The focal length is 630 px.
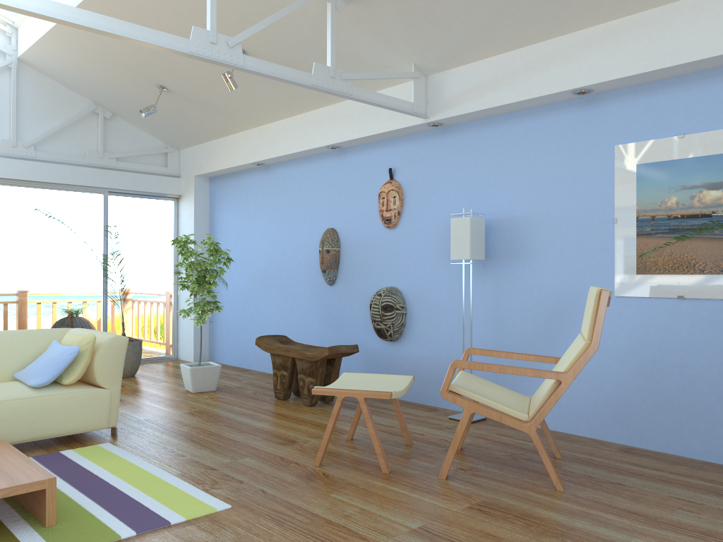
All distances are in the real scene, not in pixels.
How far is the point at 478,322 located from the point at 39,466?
3015mm

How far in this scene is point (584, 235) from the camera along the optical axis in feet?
13.3

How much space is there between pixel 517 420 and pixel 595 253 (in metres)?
1.42

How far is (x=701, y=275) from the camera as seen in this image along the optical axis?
3526 millimetres

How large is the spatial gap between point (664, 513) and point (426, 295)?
2.56 metres

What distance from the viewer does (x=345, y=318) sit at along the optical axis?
18.8ft

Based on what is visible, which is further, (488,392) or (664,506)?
(488,392)

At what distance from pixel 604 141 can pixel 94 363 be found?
138 inches

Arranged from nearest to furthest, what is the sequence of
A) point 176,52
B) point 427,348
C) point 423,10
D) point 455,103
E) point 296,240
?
point 176,52 → point 423,10 → point 455,103 → point 427,348 → point 296,240

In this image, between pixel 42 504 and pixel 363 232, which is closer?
pixel 42 504

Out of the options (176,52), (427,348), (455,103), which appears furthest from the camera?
(427,348)

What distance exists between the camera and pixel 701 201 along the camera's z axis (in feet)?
11.6

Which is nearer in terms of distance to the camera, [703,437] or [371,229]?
[703,437]

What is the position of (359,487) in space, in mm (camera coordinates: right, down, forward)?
(-9, 1060, 3068)

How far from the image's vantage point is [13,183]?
6377mm

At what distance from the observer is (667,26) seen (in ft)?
11.4

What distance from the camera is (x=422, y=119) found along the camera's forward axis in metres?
4.79

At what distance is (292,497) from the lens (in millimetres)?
2931

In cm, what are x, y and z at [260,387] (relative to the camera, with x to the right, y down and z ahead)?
(-93, 107, 578)

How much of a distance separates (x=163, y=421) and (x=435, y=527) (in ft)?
8.22

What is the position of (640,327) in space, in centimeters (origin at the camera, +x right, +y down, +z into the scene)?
(169, 34, 378)

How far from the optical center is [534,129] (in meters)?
4.31

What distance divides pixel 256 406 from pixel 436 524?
2591 millimetres
